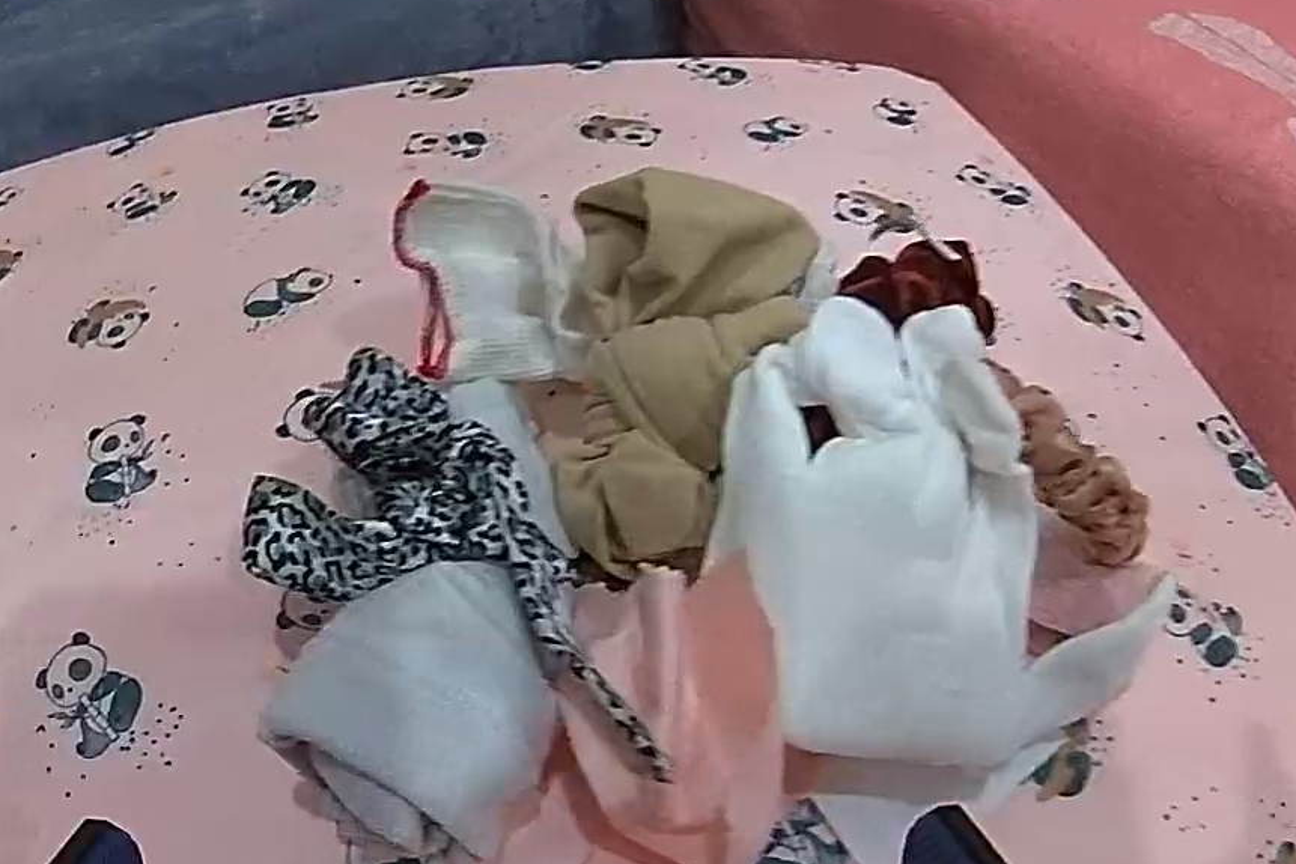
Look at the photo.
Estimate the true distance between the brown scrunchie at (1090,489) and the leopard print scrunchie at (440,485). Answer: 14.9 centimetres
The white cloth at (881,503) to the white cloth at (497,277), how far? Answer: 11.2 centimetres
